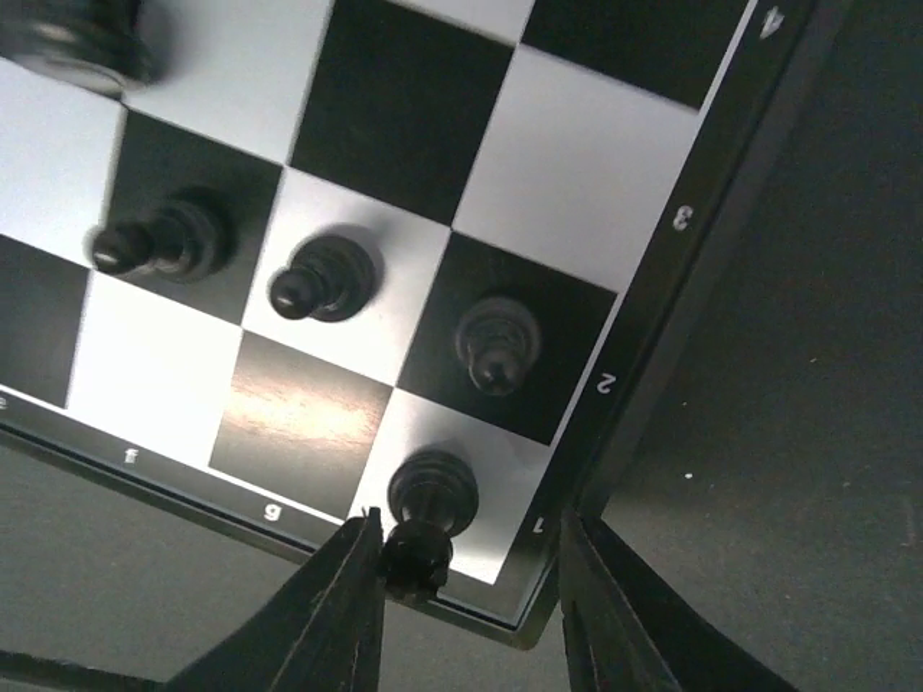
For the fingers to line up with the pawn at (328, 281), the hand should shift 2.3 centimeters left.
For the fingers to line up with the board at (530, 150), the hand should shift 0.9 centimeters right.
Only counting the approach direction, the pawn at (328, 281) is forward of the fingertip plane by 1.3 centimeters.
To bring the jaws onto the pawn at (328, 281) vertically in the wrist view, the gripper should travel 4.2 centimeters up.
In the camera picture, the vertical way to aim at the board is up.
